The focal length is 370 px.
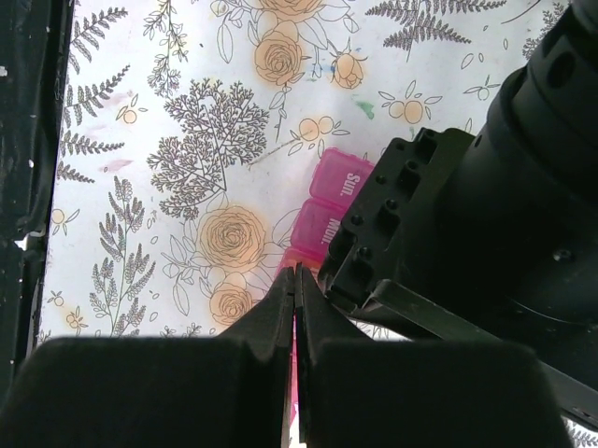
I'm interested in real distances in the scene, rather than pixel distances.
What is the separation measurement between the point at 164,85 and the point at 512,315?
200 mm

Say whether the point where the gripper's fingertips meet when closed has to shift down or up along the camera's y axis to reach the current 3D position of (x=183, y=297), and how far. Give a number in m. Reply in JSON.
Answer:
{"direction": "down", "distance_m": 0.023}

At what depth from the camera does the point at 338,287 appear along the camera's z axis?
9.7cm

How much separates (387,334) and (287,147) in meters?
0.128

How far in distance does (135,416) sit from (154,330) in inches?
8.43

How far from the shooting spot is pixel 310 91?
207 millimetres

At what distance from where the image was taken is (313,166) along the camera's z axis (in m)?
0.213

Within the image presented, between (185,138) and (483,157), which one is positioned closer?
(483,157)

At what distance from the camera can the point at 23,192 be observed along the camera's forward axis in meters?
0.215

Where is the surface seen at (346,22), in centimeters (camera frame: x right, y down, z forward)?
(2.6, -11.4, 20.2)

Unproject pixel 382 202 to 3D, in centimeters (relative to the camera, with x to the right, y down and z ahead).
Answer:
(2.6, -0.8, 11.5)

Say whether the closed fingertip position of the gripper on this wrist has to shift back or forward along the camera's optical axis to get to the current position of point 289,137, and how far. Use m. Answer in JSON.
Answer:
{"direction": "forward", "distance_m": 0.061}

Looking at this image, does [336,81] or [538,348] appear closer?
[538,348]

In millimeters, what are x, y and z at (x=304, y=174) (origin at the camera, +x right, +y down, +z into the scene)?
(3, -31, 213)

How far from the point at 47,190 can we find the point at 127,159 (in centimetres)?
5.3

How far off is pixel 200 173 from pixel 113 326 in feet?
0.357

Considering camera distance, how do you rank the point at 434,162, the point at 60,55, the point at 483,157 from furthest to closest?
1. the point at 60,55
2. the point at 434,162
3. the point at 483,157

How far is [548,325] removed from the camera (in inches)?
3.58

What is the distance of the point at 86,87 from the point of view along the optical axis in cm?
20.4

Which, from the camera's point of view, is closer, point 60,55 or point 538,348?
point 538,348

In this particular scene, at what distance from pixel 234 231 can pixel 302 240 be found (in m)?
0.045

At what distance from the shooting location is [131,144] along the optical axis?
20.9cm

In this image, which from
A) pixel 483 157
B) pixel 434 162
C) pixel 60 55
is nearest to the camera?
pixel 483 157

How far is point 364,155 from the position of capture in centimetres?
21.3

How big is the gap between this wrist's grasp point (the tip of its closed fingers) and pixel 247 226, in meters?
0.076

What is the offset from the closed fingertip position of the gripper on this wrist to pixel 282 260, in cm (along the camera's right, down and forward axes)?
(-0.8, -0.1, 5.1)

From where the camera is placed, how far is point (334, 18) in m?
0.202
